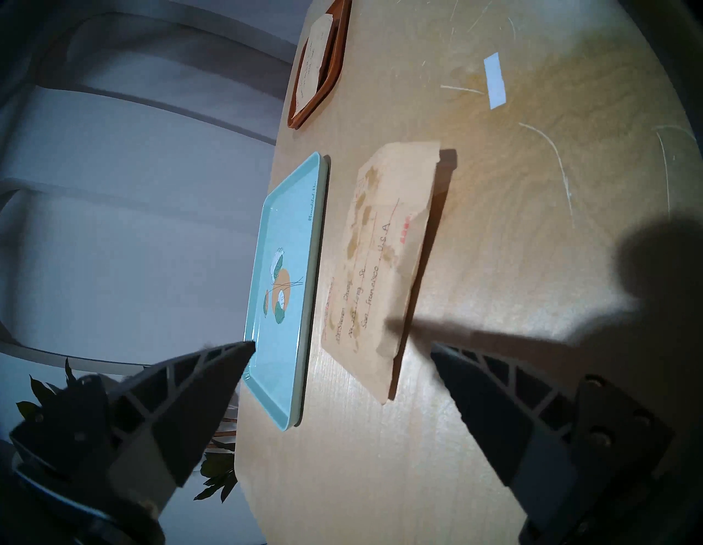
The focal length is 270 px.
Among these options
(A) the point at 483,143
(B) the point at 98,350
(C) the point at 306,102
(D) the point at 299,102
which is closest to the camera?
(A) the point at 483,143

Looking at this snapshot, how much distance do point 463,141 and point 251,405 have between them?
1.589 feet

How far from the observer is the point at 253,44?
1583 mm

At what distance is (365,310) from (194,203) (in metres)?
1.382

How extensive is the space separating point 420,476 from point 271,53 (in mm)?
2312

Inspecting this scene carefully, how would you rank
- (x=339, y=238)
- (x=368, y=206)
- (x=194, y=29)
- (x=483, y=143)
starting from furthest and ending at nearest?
1. (x=194, y=29)
2. (x=339, y=238)
3. (x=368, y=206)
4. (x=483, y=143)

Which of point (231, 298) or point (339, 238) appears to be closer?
point (339, 238)

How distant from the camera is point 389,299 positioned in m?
0.171

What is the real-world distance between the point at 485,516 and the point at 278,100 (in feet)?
6.989

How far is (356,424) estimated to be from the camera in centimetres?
21.1

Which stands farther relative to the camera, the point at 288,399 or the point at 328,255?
the point at 288,399

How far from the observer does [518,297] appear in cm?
12.5

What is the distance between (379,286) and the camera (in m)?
0.179

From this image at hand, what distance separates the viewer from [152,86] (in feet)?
4.246

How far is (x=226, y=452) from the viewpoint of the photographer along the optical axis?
1098 millimetres

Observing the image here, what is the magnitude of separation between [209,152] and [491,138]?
59.47 inches

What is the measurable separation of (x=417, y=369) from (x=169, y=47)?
2198mm

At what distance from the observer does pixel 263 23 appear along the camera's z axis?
145.7 cm

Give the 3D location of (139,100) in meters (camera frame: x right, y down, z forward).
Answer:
(-1.186, -0.973, 1.258)

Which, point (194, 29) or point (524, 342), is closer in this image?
point (524, 342)

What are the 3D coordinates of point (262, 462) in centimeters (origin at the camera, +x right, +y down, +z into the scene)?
(-12.6, 28.8, 36.6)

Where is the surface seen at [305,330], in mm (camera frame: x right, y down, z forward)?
(-46, 67, 298)

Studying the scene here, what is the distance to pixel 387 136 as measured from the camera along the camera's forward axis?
0.779 feet
